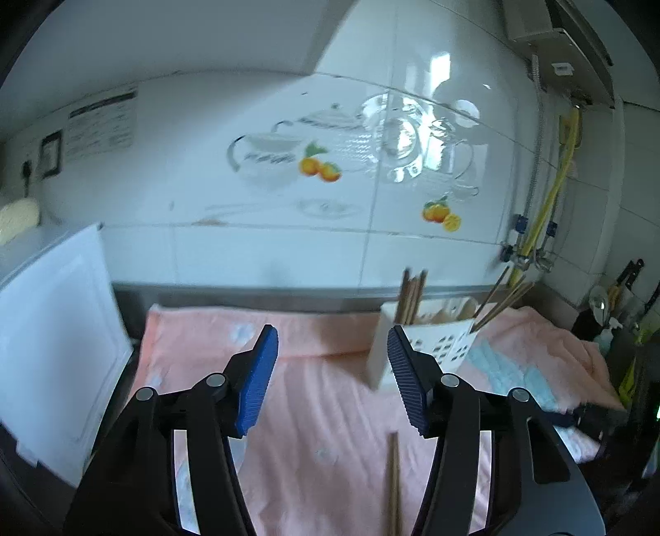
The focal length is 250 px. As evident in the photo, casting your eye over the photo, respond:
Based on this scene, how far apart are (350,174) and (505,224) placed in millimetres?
400

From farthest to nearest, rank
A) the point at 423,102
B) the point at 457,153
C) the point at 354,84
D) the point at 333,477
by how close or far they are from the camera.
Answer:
the point at 457,153
the point at 423,102
the point at 354,84
the point at 333,477

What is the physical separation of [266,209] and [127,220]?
0.824ft

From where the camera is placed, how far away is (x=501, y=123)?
38.8 centimetres

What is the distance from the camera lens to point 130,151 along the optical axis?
0.907 ft

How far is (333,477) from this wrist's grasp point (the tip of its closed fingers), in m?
0.247

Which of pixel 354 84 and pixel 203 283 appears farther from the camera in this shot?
pixel 203 283

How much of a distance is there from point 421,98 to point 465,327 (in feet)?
1.280

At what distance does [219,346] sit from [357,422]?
0.261 meters

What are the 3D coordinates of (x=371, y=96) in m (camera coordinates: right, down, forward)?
(0.061, -0.267, 0.332)

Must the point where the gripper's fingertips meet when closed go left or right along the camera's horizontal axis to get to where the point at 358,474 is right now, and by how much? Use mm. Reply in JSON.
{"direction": "right", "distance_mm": 33}

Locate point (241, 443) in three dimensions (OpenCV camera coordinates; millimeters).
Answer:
(-121, 234, 260)

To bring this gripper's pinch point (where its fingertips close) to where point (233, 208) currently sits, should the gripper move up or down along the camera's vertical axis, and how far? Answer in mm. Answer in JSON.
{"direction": "up", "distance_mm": 123}

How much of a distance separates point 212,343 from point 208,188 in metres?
0.258

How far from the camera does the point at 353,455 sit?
0.267 metres

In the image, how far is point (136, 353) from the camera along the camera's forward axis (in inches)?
13.61

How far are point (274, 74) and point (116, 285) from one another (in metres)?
0.453

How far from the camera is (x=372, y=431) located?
0.305 metres

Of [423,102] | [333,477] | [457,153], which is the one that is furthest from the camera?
[457,153]

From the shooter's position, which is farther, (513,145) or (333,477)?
(513,145)

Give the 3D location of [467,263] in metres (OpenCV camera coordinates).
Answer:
(0.301, -0.008, 0.511)

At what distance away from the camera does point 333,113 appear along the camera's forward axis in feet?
1.096

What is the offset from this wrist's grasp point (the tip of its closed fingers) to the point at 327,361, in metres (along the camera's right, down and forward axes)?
(-0.009, 0.135, 0.302)

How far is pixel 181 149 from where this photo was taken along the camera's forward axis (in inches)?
11.94

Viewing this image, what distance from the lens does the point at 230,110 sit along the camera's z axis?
298mm

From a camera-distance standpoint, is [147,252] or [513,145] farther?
[513,145]

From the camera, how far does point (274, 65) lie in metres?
0.262
